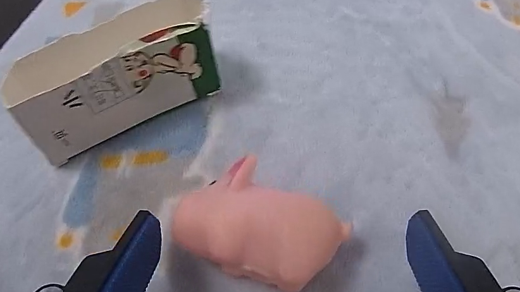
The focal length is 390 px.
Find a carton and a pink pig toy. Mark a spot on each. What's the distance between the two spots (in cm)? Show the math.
Carton: pixel (93, 84), depth ~ 12.6 cm
Pink pig toy: pixel (269, 235), depth ~ 9.9 cm
Offset across the image ~ 7.7 cm
Depth offset = 12.6 - 9.9 = 2.7 cm
Total distance = sqrt(offset across the image**2 + depth offset**2) = sqrt(7.7**2 + 2.7**2) = 8.2 cm
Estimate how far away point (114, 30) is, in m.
0.134
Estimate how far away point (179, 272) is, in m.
0.122
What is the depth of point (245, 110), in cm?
15.5
